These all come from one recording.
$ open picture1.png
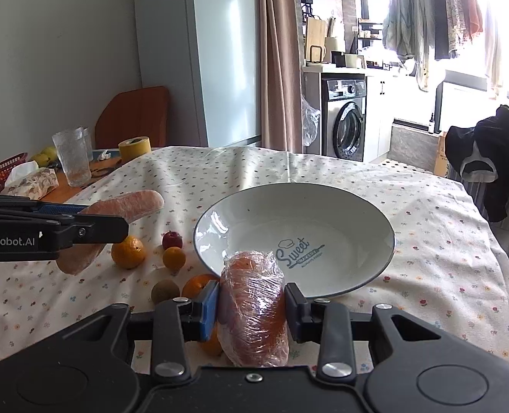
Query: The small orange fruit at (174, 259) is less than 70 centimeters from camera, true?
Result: Yes
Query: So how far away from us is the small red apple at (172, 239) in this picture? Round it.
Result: 32 centimeters
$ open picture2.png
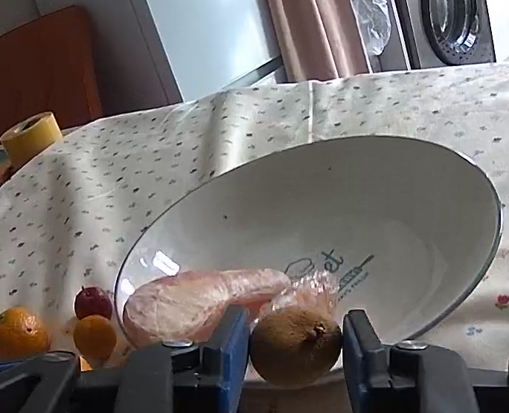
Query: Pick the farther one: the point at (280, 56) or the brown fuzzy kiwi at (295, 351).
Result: The point at (280, 56)
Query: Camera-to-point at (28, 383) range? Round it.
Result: 8 centimeters
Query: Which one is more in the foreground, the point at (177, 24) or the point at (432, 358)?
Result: The point at (432, 358)
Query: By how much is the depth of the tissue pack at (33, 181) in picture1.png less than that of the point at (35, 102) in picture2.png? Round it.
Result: 77 centimeters
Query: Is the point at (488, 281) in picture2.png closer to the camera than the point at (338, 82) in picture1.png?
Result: Yes
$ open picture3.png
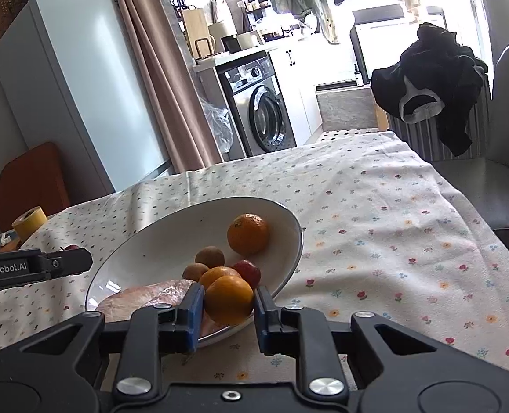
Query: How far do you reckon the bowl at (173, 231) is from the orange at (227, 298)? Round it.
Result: 25 centimeters
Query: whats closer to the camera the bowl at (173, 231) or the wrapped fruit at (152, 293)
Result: The wrapped fruit
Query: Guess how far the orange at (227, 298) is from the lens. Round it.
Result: 12 centimeters
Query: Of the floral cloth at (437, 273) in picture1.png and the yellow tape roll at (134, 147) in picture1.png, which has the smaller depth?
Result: The floral cloth
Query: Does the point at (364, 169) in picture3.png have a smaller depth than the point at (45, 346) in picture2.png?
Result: No
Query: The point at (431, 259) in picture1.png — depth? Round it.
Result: 27 centimeters
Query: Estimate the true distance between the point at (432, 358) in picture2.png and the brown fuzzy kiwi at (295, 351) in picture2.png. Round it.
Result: 4 centimeters
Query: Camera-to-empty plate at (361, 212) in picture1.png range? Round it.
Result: 32 centimeters
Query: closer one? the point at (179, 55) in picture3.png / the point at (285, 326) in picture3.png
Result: The point at (285, 326) in picture3.png
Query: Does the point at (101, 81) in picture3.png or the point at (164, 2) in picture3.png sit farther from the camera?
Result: The point at (164, 2) in picture3.png
